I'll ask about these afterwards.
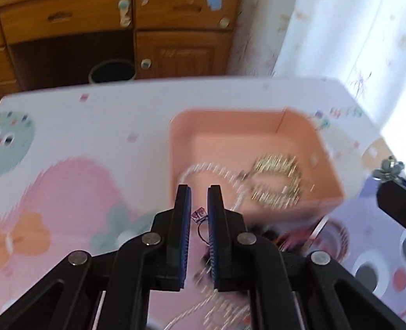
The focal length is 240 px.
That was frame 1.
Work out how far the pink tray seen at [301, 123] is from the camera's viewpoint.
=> I'd estimate 29.0 cm.
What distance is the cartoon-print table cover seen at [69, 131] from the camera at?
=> Estimated at 28.9 cm.
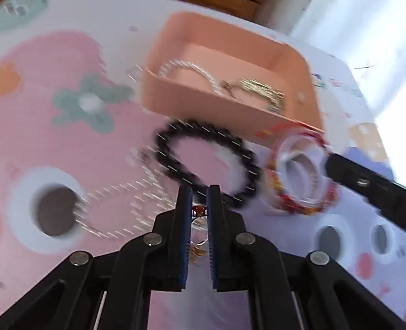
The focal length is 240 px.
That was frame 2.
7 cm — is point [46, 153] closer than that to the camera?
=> no
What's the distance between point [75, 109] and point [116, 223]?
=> About 11.2 cm, straight-line.
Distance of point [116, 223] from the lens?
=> About 17.0 cm.
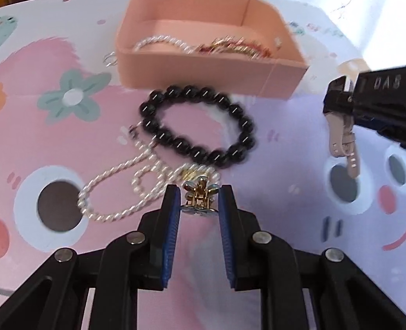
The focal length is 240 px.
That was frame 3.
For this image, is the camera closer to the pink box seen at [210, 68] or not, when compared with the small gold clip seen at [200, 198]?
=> no
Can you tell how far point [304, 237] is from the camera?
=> Approximately 18.0 cm.
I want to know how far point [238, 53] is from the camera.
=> I'd say 25.4 cm.
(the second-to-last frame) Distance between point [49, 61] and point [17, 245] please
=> roughly 19.3 cm
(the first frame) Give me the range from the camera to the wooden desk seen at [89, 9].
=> I'd estimate 56.7 cm.
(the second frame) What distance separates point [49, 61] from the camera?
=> That's 20.8 cm.
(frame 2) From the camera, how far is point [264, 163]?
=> Point [264, 163] sits about 23.4 cm away.
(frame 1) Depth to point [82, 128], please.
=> Close to 29.4 cm.
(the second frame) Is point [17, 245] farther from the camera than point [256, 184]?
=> no
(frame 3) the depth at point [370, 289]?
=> 5.0 cm.
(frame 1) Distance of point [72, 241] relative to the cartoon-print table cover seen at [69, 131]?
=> Looks like 15.2 cm.
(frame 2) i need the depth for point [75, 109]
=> I'd say 19.7 cm.
